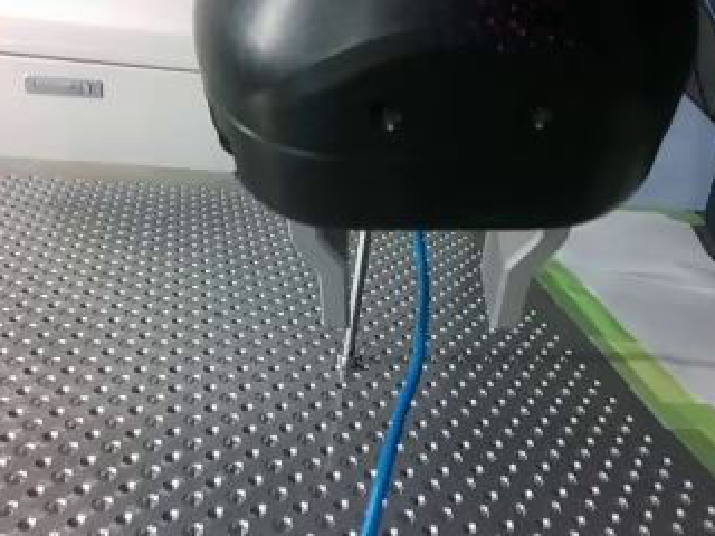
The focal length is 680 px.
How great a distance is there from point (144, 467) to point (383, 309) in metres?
0.238

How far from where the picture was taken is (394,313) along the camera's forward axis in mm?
520

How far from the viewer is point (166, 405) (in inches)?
15.05

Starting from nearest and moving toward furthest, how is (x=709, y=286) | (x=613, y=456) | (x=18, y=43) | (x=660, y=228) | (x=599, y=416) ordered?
(x=613, y=456) < (x=599, y=416) < (x=709, y=286) < (x=660, y=228) < (x=18, y=43)

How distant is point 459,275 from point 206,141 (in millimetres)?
749

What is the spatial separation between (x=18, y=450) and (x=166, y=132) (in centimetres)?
93.4

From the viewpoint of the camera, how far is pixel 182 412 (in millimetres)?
379

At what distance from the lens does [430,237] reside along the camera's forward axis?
2.238 feet

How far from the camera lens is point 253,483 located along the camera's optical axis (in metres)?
0.340

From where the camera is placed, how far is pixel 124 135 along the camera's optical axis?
3.881ft

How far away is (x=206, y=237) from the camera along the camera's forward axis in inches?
23.80

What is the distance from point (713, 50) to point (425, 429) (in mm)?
1053

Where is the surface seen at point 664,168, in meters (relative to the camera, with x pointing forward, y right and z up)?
(1.031, 0.465, 0.150)

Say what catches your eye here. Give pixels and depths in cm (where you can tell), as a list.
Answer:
- perforated tabletop [110,336]: 44.2 cm
- thin metal post [356,291]

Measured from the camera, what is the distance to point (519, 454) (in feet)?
1.269

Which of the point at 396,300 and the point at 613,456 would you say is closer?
the point at 613,456

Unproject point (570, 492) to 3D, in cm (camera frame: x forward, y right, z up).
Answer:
(35.9, 11.4, -12.0)

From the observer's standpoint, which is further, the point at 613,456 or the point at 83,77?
the point at 83,77
